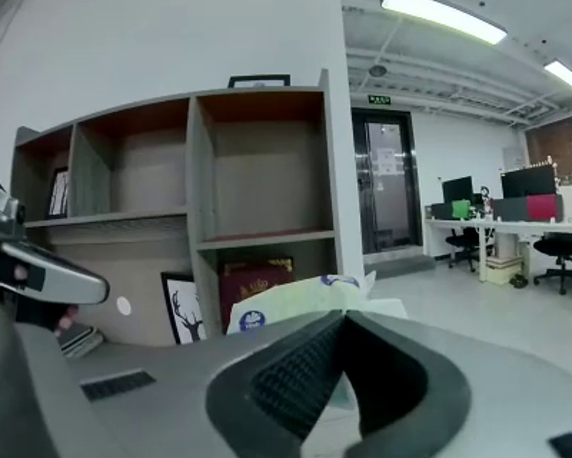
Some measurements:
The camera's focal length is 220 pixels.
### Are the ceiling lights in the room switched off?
No, they're lit.

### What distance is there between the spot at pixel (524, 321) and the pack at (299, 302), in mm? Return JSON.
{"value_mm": 2104}

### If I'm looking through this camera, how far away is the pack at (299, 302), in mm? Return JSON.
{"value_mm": 138}

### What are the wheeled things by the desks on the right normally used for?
They're office chairs, used for sitting on while working at a desk.

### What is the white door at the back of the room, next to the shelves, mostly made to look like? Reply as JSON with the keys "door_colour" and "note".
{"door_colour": "black", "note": "The door at the back isn't white; it has a black frame with a glass panel."}

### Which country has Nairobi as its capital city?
Nairobi is the capital of Kenya.

